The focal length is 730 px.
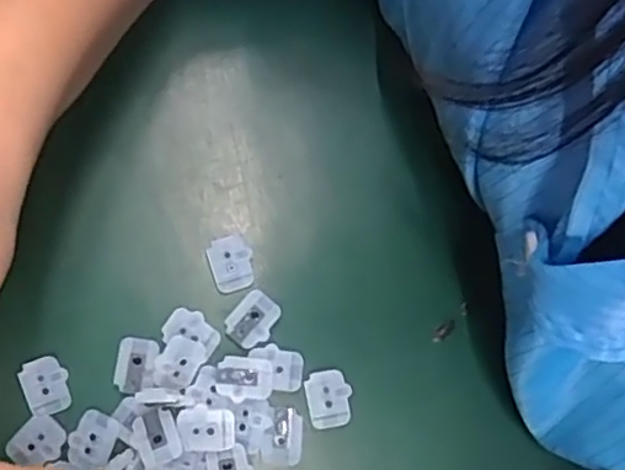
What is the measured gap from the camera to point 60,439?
0.268 m

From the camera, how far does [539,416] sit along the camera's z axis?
10.77 inches

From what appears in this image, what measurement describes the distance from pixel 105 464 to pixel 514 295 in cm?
16.2

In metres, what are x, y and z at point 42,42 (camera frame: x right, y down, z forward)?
(-0.085, -0.060, 0.223)

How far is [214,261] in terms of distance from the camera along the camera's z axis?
29.1 cm

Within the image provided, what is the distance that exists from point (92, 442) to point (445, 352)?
14.3 cm

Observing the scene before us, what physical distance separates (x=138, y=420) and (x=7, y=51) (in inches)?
5.44

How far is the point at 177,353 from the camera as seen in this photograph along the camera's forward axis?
27.3 centimetres

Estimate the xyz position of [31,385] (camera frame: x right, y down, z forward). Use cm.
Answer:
(-10.9, 5.8, 27.0)

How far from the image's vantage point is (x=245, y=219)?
302 mm

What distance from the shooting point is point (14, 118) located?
21.3cm

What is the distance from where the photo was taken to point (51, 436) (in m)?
0.267

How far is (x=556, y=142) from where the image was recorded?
0.227 meters

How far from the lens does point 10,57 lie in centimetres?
21.9

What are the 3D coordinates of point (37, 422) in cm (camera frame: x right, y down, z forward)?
(-10.6, 7.2, 26.8)
